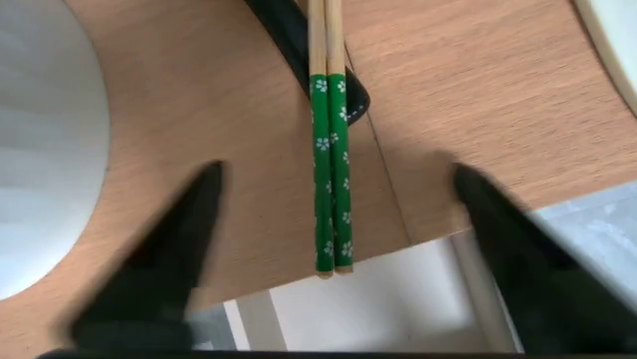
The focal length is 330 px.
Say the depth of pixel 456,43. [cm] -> 15
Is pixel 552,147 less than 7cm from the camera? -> no
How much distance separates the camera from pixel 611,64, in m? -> 0.14
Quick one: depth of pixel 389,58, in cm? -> 16
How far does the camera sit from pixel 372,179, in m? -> 0.15
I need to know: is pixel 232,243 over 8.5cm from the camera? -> yes
